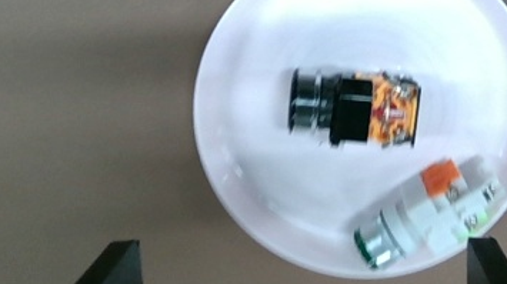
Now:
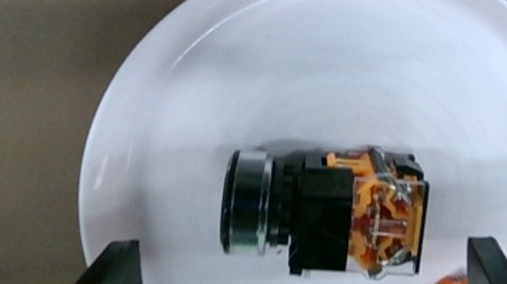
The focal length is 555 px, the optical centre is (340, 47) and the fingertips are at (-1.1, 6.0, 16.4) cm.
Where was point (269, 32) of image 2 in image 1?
out of view
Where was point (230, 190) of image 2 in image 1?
[295, 92]
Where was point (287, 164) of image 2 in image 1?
[330, 78]
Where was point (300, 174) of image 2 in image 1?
[338, 84]
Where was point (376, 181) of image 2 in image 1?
[387, 85]
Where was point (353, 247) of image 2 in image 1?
[372, 128]
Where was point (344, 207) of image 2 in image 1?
[367, 104]
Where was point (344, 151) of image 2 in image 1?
[367, 72]
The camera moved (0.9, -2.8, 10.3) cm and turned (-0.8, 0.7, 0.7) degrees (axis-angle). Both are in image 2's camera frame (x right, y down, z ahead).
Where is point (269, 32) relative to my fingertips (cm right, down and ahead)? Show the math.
Same point in image 1: out of view, so can't triangulate
Estimated depth ~ 19.3 cm
Right of the camera = (x - centre x) * depth / focal length = (269 - 340) * 19.3 / 555 = -2.5 cm
Down from the camera = (y - centre y) * depth / focal length = (32 - 47) * 19.3 / 555 = -0.5 cm
Offset = (right, down, depth) - fingertips = (-2.5, -0.5, 19.3) - (-1.1, 6.0, 16.4) = (-1.4, -6.5, 2.9) cm
Is that point where the fingertips would close? no
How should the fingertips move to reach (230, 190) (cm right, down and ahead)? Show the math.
Same point in image 1: (295, 92)
Lens distortion: small
With the camera's turn undone = (295, 92) rotated by (0.8, -0.7, -0.7) degrees = (289, 85)
Parallax in y = 85 - 190 = -105 px
Pixels from centre = 85 - 47 = 38 px
Depth = (focal length * move down - pixels from centre * move ahead) / parallax = (555 * (-2.8) - 38 * 10.3) / (-105) = (-1554 - 391.4) / (-105) = -1945.4 / (-105) = 18.5 cm
Right of the camera = (x - centre x) * depth / focal length = (230 - 340) * 18.5 / 555 = -3.7 cm
Down from the camera = (y - centre y) * depth / focal length = (190 - 47) * 18.5 / 555 = 4.8 cm
Offset = (right, down, depth) - fingertips = (-3.7, 4.8, 18.5) - (-1.1, 6.0, 16.4) = (-2.6, -1.2, 2.1) cm
Is that point where the fingertips would close? no
